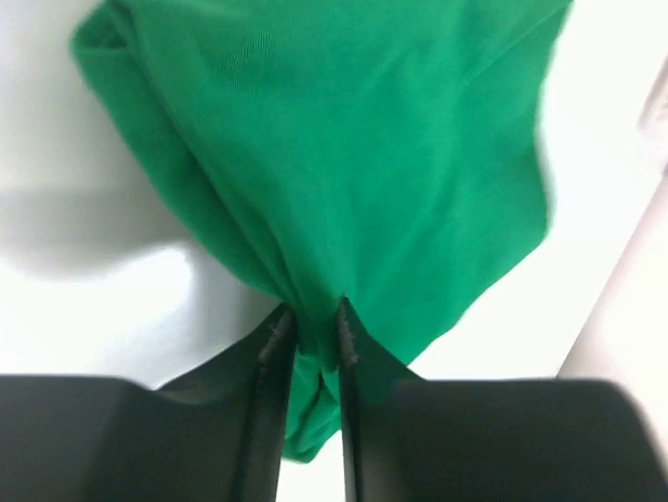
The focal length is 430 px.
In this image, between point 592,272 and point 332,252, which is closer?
point 332,252

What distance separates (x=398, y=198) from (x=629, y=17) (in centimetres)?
26.0

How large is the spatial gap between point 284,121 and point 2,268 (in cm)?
9.6

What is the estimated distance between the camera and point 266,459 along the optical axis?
8.3 cm

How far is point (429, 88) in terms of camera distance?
0.20 meters

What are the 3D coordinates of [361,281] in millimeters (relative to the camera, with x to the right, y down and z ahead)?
(13, 15, 209)

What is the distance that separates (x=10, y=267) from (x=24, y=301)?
12 millimetres

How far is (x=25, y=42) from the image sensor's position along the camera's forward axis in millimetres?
103

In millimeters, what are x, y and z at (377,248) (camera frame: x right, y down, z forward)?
(21, -1, 209)

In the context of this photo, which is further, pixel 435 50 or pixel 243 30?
pixel 435 50

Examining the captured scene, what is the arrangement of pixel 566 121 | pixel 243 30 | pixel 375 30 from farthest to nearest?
pixel 566 121 → pixel 375 30 → pixel 243 30

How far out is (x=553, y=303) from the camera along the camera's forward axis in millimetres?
501

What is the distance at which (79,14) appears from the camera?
10.7 centimetres

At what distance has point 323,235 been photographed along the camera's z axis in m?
0.16

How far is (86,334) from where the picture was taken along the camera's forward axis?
143 millimetres

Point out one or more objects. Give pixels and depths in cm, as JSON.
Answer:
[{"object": "green shirt", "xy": [365, 134], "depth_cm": 18.3}]

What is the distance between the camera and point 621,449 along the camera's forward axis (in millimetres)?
31

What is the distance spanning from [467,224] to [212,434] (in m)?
0.22
